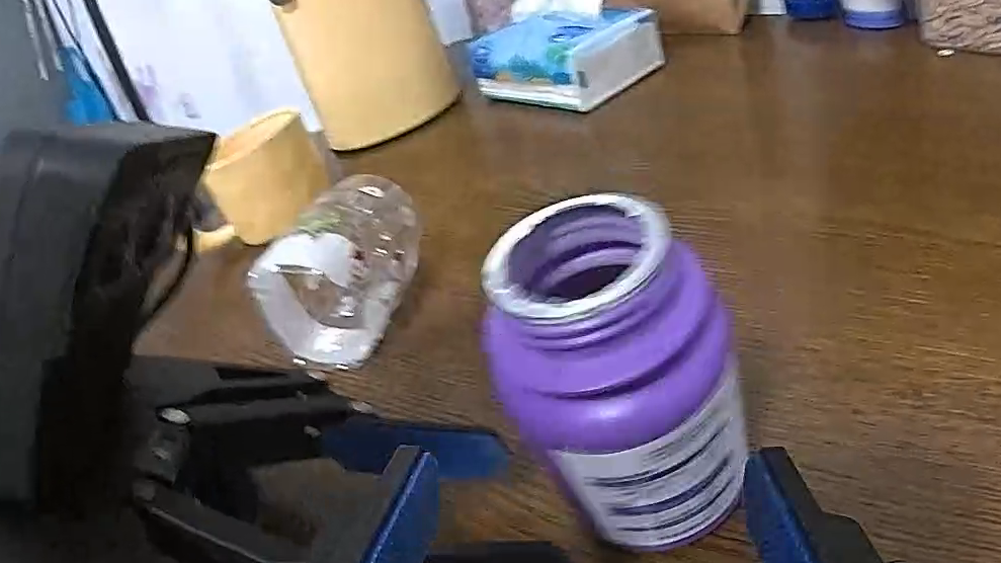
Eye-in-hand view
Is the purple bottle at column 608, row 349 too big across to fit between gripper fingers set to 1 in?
yep
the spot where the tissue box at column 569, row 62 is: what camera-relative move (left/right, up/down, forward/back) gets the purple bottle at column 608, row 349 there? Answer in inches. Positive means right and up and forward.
(-0.8, 7.1, 11.6)
